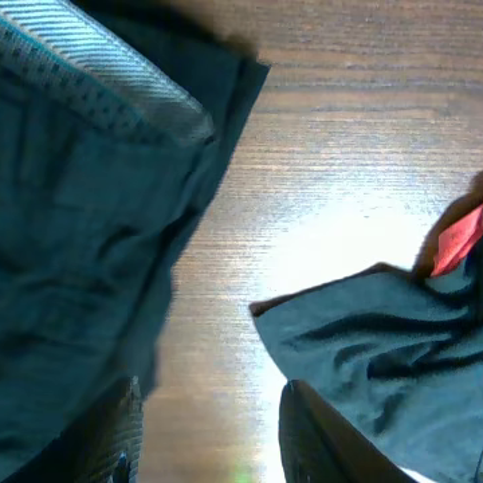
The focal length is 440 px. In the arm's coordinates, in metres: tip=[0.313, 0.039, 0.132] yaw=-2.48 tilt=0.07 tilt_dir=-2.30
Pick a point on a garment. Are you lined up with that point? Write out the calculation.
Garment: pixel (474, 362)
Spot straight below the gripper: (191, 197)
Gap right in the picture ~ 0.155 m
Gap up in the picture ~ -0.089 m
Picture right, in the arm's axes = (cos(yaw), sin(yaw)) = (cos(-2.48), sin(-2.48)) = (-0.789, -0.614)
Picture up, in the arm's axes = (-sin(yaw), cos(yaw)) = (0.614, -0.789)
Move = gap right * picture right + gap up * picture up = 0.155 * (-0.789, -0.614) + (-0.089) * (0.614, -0.789) = (-0.177, -0.025) m
Goal = tip + move = (0.313, 0.039) + (-0.177, -0.025) = (0.136, 0.014) m
Distance to move = sqrt((-0.177)**2 + (-0.025)**2) = 0.179 m
Lined up (within 0.02 m)? 0.179 >= 0.02, so no
